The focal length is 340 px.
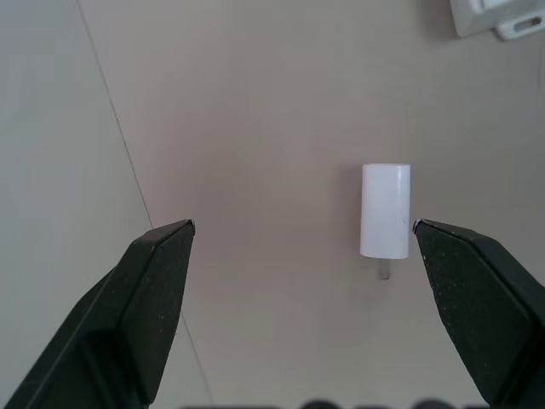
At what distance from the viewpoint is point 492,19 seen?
15.8 centimetres

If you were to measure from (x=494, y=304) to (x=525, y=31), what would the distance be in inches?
6.29

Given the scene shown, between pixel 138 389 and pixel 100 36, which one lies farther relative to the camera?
pixel 100 36

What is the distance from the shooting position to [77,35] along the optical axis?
0.838ft

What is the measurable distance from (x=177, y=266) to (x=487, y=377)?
7.5 cm

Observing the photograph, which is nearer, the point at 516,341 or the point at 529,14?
the point at 516,341

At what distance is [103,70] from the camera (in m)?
0.26

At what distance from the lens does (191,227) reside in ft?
0.34

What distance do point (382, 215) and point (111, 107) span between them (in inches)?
8.45

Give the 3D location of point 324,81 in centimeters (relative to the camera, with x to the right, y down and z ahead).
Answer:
(3.0, -7.3, 19.7)

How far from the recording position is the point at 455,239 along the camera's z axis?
0.263ft

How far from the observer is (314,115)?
0.665 ft

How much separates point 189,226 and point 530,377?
0.09 metres

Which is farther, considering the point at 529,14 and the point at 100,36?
the point at 100,36

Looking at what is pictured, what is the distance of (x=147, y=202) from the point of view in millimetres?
268

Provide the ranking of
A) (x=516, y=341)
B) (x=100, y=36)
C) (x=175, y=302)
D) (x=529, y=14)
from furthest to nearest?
(x=100, y=36)
(x=529, y=14)
(x=175, y=302)
(x=516, y=341)

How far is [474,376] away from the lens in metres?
0.07

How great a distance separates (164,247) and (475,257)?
0.226ft

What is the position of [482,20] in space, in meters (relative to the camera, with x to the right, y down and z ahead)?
(0.099, -0.088, 0.158)

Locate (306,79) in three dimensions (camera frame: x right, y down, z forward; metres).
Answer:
(0.020, -0.075, 0.200)

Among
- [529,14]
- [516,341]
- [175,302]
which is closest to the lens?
[516,341]

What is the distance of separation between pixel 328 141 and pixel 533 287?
15.1 centimetres

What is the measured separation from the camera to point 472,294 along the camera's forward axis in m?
0.07
